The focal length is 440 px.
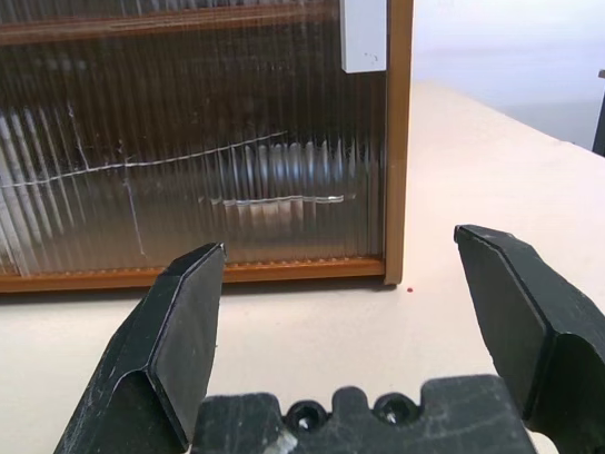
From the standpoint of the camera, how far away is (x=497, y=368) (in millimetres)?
87

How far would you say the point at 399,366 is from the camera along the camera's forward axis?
0.651 ft

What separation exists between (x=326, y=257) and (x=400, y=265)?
0.136 feet

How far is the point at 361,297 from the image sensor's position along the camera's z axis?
0.777ft

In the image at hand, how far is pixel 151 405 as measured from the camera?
68 mm

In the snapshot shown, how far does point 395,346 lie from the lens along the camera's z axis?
0.209m

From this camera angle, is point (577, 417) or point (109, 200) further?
point (109, 200)

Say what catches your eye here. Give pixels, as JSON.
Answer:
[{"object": "tabletop", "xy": [492, 193]}]

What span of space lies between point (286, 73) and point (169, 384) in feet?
0.552

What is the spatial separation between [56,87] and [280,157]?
114mm

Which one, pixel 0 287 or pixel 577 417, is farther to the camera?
pixel 0 287

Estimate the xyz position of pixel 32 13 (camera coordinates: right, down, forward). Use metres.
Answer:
(-0.122, -0.097, 0.188)

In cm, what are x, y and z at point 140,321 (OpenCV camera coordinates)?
(-2.8, 1.6, 7.4)

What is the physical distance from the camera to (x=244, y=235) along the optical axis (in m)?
0.242

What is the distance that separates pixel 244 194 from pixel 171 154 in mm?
42

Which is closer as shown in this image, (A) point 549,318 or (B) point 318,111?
(A) point 549,318

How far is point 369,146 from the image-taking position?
0.222m

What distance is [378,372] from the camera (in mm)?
196
